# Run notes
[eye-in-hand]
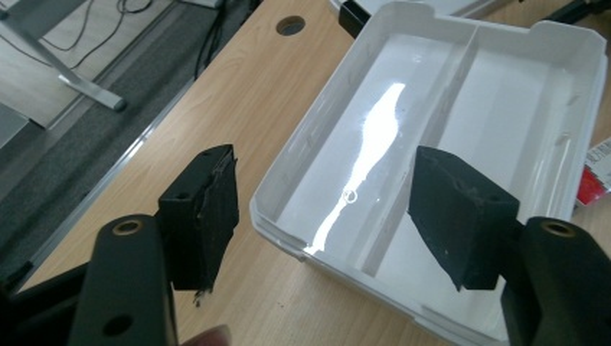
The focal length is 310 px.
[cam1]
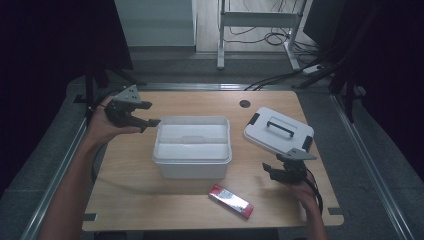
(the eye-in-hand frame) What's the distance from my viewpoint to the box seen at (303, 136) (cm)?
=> 24.1 cm, roughly.
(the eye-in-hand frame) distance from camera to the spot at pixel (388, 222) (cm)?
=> It's about 21.5 cm away.
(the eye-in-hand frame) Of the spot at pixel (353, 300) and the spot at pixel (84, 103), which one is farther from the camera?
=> The spot at pixel (84, 103) is the farther one.
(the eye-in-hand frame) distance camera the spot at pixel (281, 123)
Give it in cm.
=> The camera is 41.8 cm from the spot at pixel (281, 123).
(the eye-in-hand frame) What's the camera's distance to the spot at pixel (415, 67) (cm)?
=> It's about 27.5 cm away.
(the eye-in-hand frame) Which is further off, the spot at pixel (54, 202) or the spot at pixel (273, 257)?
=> My answer is the spot at pixel (54, 202).
